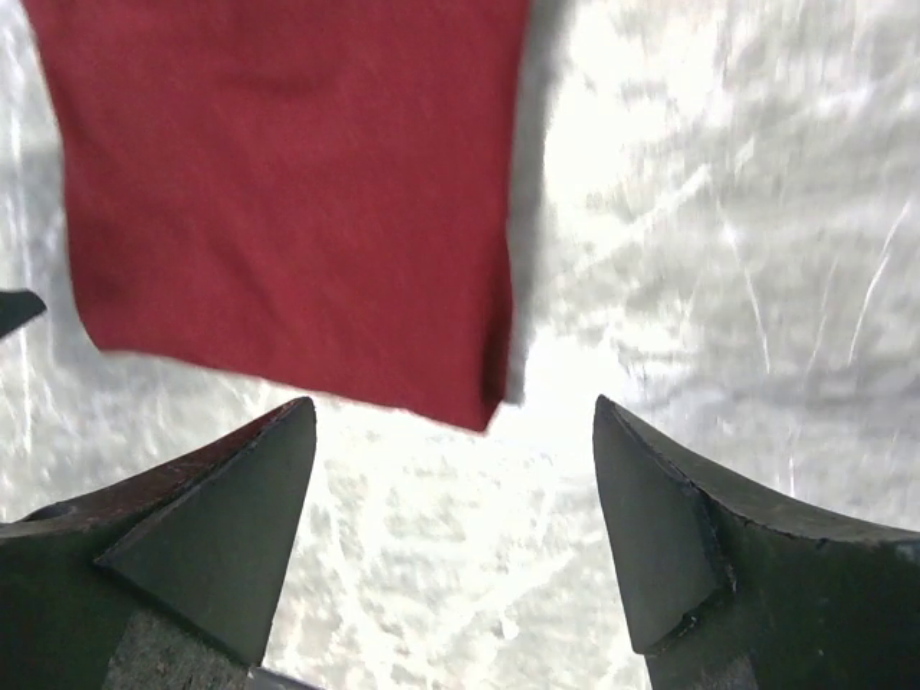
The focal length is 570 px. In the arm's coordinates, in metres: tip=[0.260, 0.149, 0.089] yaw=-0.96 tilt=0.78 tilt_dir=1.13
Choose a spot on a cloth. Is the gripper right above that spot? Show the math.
Cloth: at (285, 166)
Spot straight below the gripper: (551, 350)
Error right in the picture: about -0.112 m
Error up in the picture: about 0.071 m
Picture right, in the arm's axes = (cos(yaw), sin(yaw)) = (cos(-0.96), sin(-0.96)) = (0.574, -0.819)
Picture up, in the arm's axes = (-sin(yaw), cos(yaw)) = (0.819, 0.574)
Move = error right * picture right + error up * picture up = -0.112 * (0.574, -0.819) + 0.071 * (0.819, 0.574) = (-0.006, 0.132) m
New position = tip + move = (0.260, 0.149) + (-0.006, 0.132) = (0.254, 0.281) m
Length of the move = sqrt((-0.006)^2 + 0.132^2) = 0.132 m
Lined up (within 0.02 m)? 0.132 >= 0.02, so no
